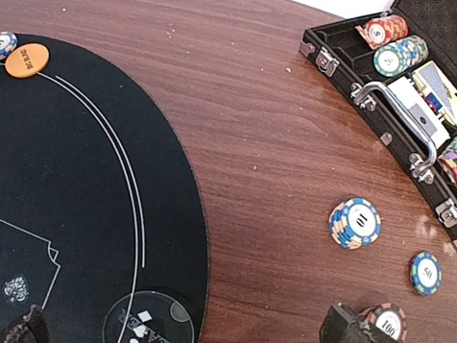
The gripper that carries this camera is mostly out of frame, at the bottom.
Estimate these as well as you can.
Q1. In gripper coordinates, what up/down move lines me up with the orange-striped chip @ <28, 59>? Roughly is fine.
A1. 0.06 m up

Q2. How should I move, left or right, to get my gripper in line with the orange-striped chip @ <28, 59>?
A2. left

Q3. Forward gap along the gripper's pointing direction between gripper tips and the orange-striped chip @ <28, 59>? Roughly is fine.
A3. approx. 0.26 m

